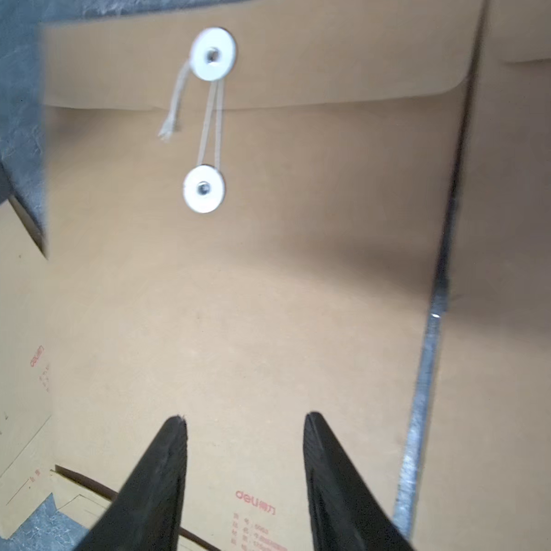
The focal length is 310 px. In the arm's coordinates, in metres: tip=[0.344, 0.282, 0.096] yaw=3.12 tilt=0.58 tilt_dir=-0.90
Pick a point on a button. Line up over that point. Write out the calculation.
Button: pixel (203, 184)
Going straight down, the gripper lands at: (303, 361)
Gap right in the image: about -0.060 m
Gap up in the image: about 0.095 m
Image right, in the arm's axes = (cos(yaw), sin(yaw)) = (cos(3.12), sin(3.12)) = (-1.000, 0.022)
Image up, in the arm's axes = (-sin(yaw), cos(yaw)) = (-0.022, -1.000)
Move = gap right * image right + gap up * image up = -0.060 * (-1.000, 0.022) + 0.095 * (-0.022, -1.000) = (0.058, -0.096) m
Goal = tip + move = (0.344, 0.282) + (0.058, -0.096) = (0.402, 0.186) m
Distance to move = sqrt(0.058^2 + (-0.096)^2) = 0.112 m
Already lined up (within 0.02 m)? 0.112 >= 0.02, so no
